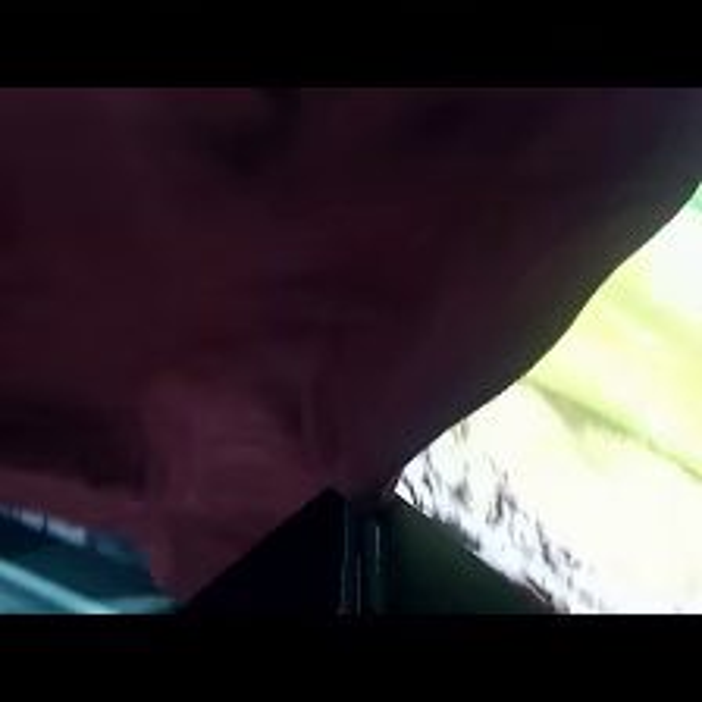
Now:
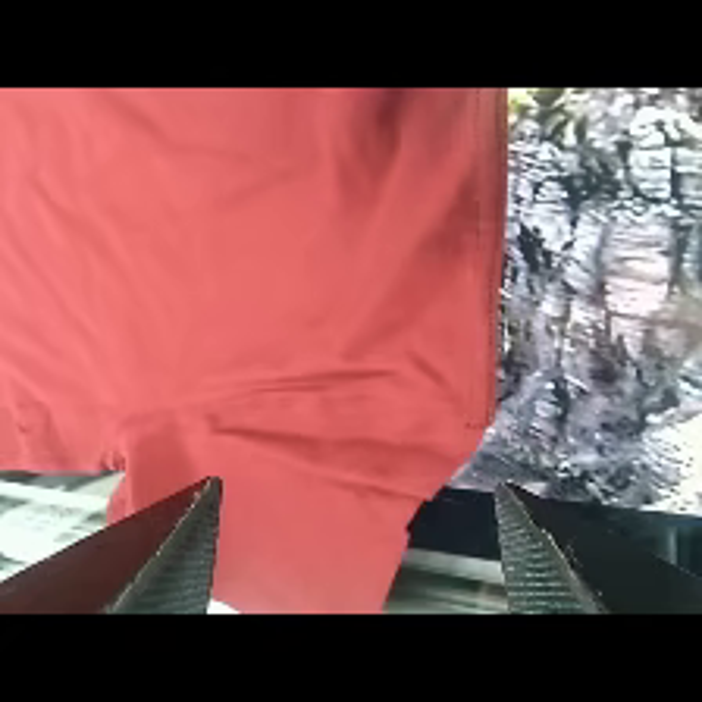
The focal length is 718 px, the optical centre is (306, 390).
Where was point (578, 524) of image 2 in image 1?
on the gripper
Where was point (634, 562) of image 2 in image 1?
on the gripper
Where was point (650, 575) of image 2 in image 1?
on the gripper
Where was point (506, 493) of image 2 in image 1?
on the gripper
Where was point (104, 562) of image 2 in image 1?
on the gripper
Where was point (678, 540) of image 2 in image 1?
out of view
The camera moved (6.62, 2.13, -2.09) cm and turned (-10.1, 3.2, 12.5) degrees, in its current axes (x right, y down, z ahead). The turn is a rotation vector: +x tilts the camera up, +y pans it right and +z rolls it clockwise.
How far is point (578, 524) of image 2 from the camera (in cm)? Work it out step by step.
Same point in image 1: it moves with the camera, so can't triangulate
Depth by eye ~ 13.7 cm
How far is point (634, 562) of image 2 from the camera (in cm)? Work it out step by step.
Same point in image 1: it moves with the camera, so can't triangulate
Depth by eye ~ 11.8 cm
